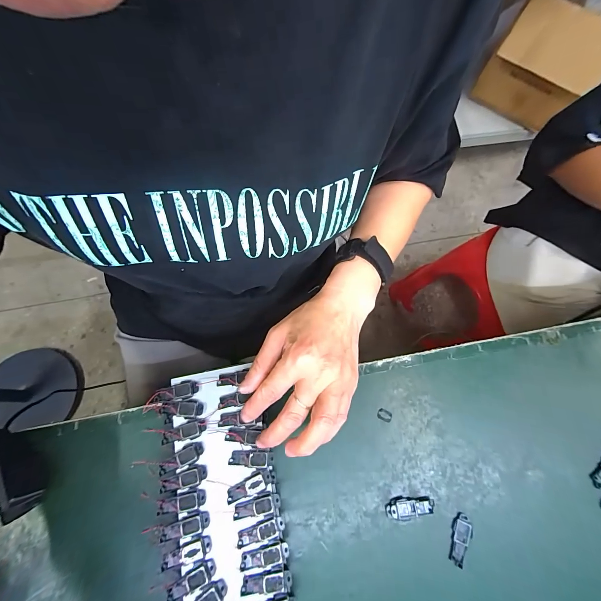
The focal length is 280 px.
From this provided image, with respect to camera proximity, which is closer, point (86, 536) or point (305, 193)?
point (305, 193)

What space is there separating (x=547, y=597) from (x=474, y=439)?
0.427 feet

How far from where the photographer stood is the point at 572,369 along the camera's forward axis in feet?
1.05

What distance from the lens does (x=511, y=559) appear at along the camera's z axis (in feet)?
0.84

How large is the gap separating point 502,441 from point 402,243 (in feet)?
0.76

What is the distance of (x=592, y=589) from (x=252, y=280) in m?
0.41

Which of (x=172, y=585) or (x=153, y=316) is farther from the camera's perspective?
(x=153, y=316)

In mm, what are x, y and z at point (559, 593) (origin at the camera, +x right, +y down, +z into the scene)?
(227, 257, 249)

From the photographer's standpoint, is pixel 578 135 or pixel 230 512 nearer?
pixel 230 512

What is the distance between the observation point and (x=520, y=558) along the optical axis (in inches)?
10.09

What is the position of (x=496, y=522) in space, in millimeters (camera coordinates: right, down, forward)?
(181, 206, 263)

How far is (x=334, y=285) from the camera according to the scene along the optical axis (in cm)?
28.4

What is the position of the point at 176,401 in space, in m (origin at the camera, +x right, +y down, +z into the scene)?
(-0.117, 0.095, 0.268)

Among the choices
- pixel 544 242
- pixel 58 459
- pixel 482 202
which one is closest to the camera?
pixel 58 459

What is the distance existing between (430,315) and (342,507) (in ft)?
3.14

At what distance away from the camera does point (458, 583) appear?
24.7 cm

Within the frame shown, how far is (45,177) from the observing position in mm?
168

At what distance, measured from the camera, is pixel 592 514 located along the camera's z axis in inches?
10.53

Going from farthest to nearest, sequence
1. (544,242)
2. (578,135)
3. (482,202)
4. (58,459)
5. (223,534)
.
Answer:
(482,202)
(544,242)
(578,135)
(58,459)
(223,534)

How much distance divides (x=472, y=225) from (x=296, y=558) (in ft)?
4.34

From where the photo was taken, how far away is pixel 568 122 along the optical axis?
1.238 feet

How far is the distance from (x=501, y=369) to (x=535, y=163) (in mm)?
345

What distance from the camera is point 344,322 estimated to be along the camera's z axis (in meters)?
0.27
